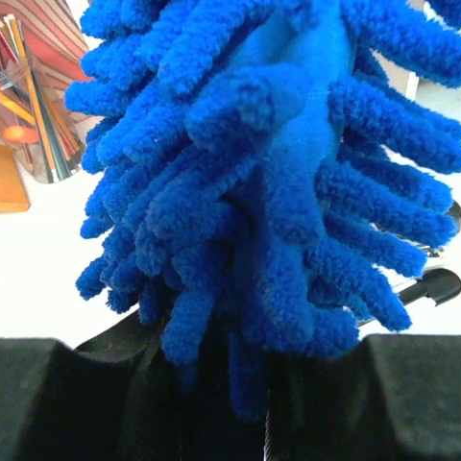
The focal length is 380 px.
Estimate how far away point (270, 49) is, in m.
0.066
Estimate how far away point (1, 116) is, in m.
0.431
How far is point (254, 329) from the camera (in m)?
0.073
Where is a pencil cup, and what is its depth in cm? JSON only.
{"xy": [30, 119], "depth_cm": 44.1}
